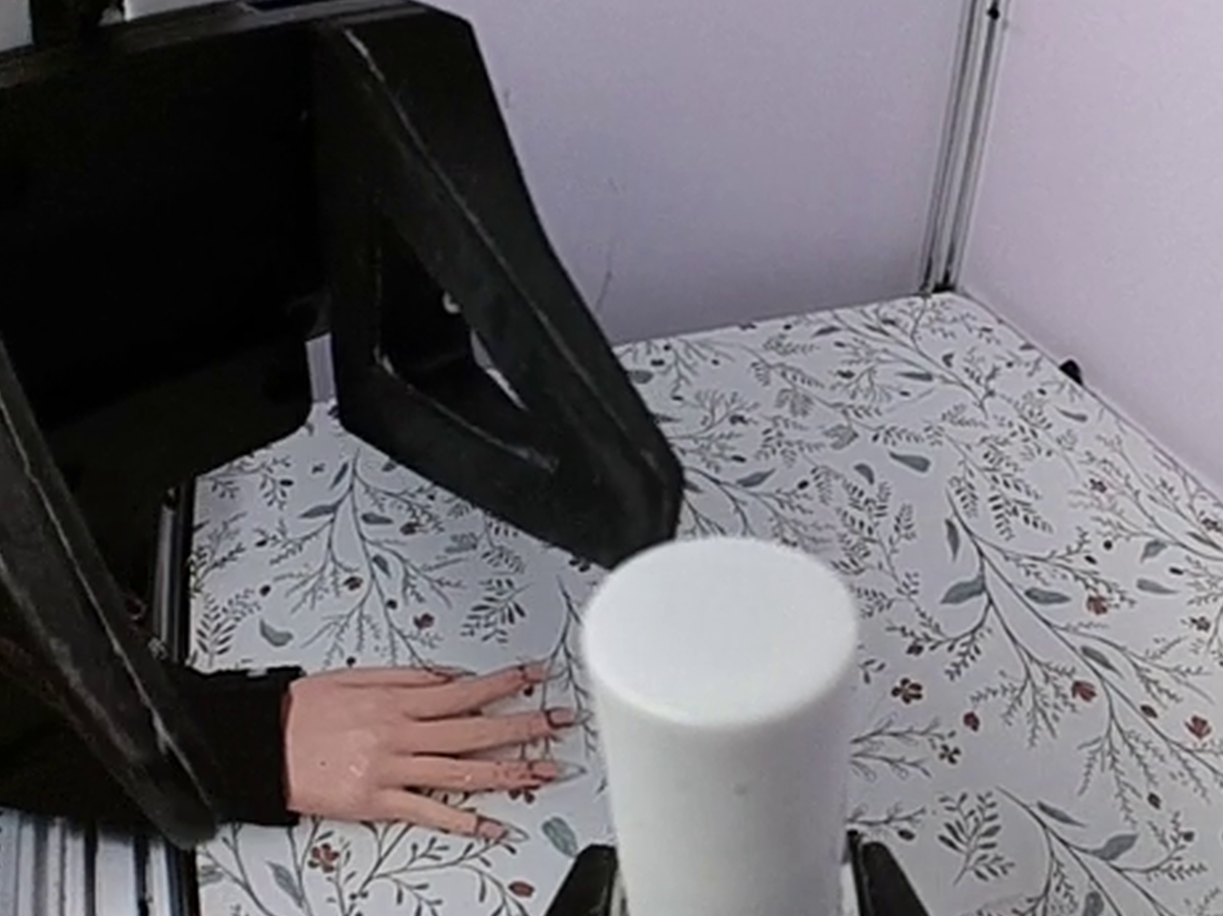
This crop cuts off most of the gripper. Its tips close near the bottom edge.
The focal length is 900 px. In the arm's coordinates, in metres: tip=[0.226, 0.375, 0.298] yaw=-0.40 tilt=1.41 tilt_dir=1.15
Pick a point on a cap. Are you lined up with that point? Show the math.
Cap: pixel (721, 758)
Going straight down, the gripper lands: below the image
Gap right in the image ~ -0.004 m
Gap up in the image ~ -0.020 m, after correcting for the viewing angle (in raw pixels, the point is above the landing spot)
Image right, in the arm's axes = (cos(yaw), sin(yaw)) = (cos(-0.40), sin(-0.40)) = (0.921, -0.389)
Image up, in the arm's axes = (-sin(yaw), cos(yaw)) = (0.389, 0.921)
Move = gap right * image right + gap up * image up = -0.004 * (0.921, -0.389) + (-0.020) * (0.389, 0.921) = (-0.011, -0.017) m
Target = tip + move = (0.226, 0.375) + (-0.011, -0.017) = (0.215, 0.358) m
Length of the move = sqrt((-0.011)**2 + (-0.017)**2) = 0.02025 m
Lined up (within 0.02 m)? 0.02025 >= 0.02, so no
